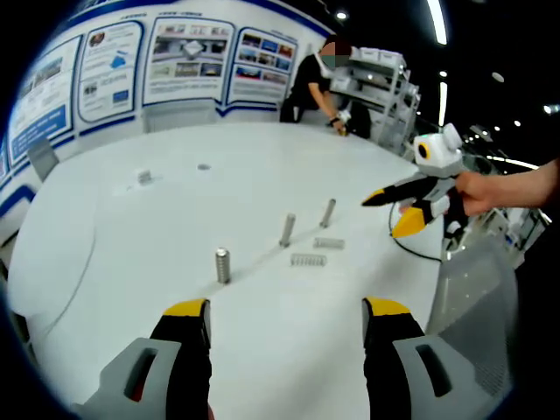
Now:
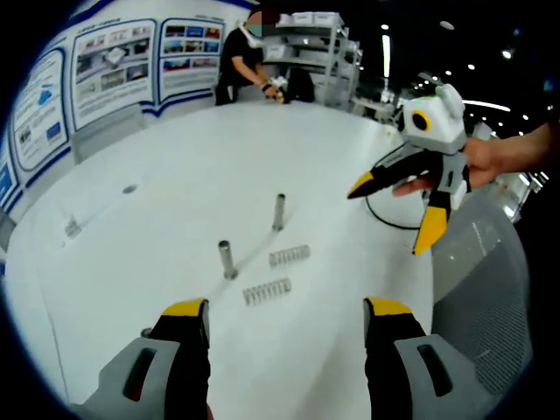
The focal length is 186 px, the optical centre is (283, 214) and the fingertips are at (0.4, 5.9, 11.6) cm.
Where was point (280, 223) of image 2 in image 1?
[326, 222]
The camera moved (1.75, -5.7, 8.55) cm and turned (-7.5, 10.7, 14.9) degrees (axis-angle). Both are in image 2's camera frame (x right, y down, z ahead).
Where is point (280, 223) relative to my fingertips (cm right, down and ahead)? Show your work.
Match in image 1: (326, 222)
Lens distortion: small
Without the rotation = (326, 222) rotated by (7.5, -10.7, -14.9) degrees = (288, 191)
Disparity in y = 191 − 223 = -32 px
Pixels from centre = 191 − 214 = -23 px
Depth = (focal length × move down − pixels from centre × move ahead) ÷ disparity = (186 × (-5.7) − (-23) × 8.55) ÷ (-32) = (-1060.2 − (-196.65)) ÷ (-32) = -863.55 ÷ (-32) = 27.0 cm
Right of the camera = (x − centre x) × depth ÷ focal length = (280 − 283) × 27.0 ÷ 186 = -0.4 cm
Down from the camera = (y − centre y) × depth ÷ focal length = (223 − 214) × 27.0 ÷ 186 = 1.3 cm
From the fingertips = (right, down, depth) − fingertips = (-0.4, 1.3, 27.0) − (0.4, 5.9, 11.6) = (-0.8, -4.6, 15.4) cm
Between the fingers? no
